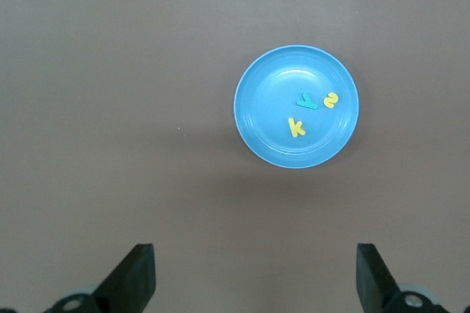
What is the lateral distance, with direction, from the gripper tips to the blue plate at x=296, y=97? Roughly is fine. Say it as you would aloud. four centimetres to the right
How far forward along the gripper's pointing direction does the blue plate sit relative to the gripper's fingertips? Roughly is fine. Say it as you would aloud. forty centimetres
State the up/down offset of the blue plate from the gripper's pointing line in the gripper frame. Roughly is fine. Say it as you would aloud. seven centimetres up
